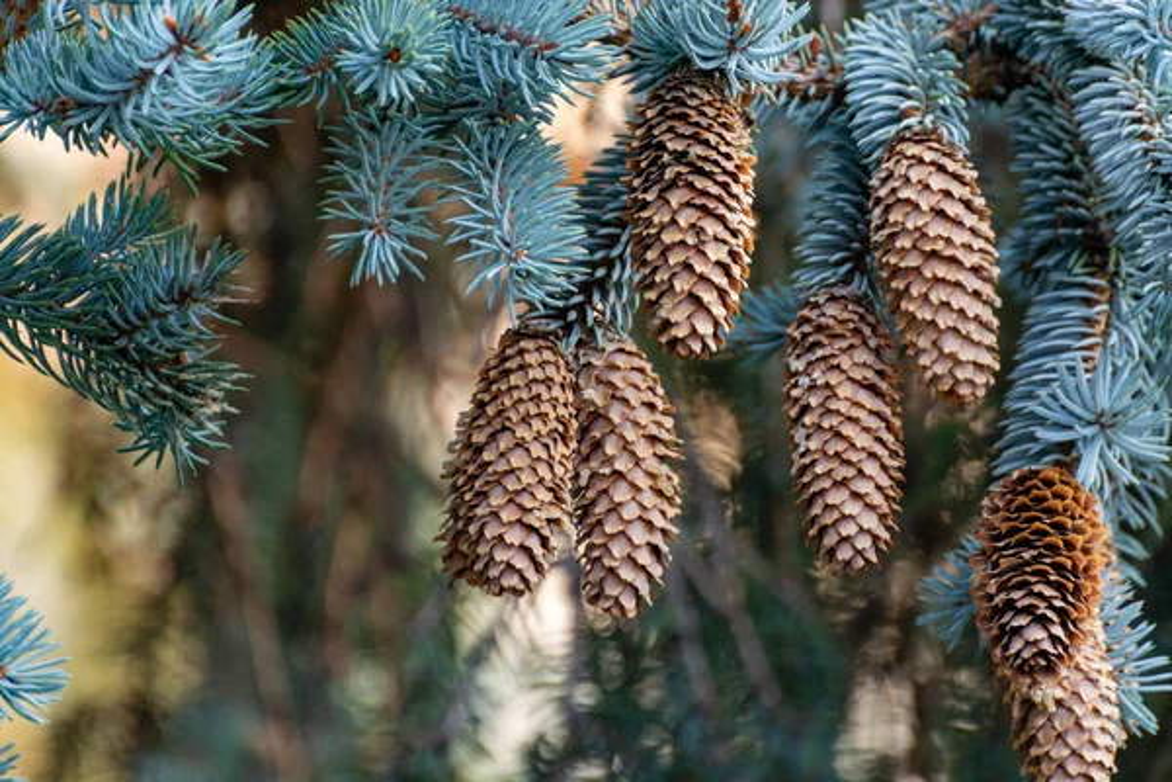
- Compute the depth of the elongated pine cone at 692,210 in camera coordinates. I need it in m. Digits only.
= 0.513
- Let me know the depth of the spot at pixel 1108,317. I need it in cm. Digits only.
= 59.7
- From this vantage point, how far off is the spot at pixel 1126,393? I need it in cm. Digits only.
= 56.7
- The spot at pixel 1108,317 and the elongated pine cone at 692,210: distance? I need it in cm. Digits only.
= 17.2
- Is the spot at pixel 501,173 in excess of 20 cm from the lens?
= yes
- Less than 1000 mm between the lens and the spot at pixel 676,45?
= yes
